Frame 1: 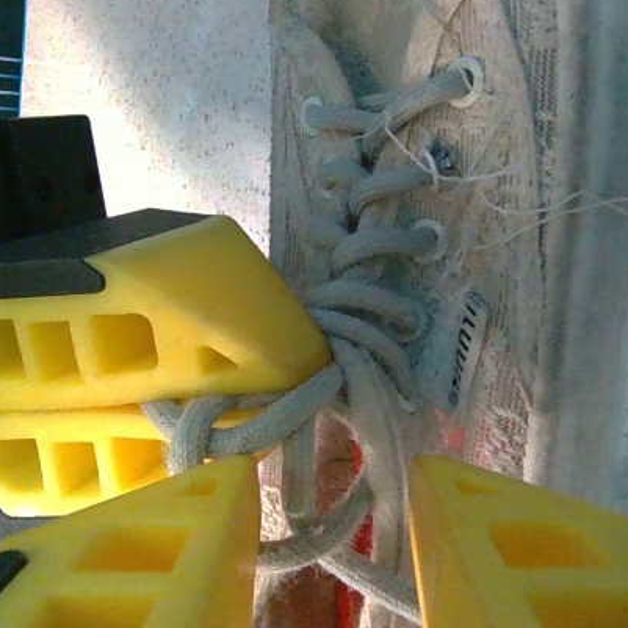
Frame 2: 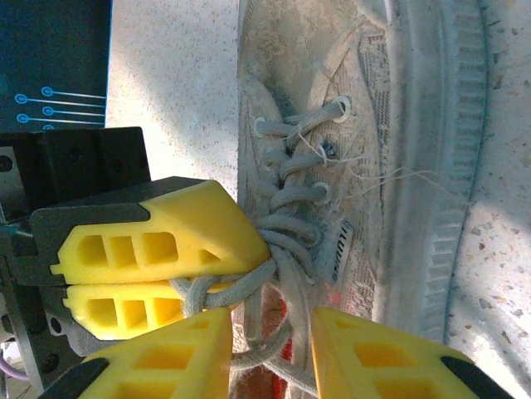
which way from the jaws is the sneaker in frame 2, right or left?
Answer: right
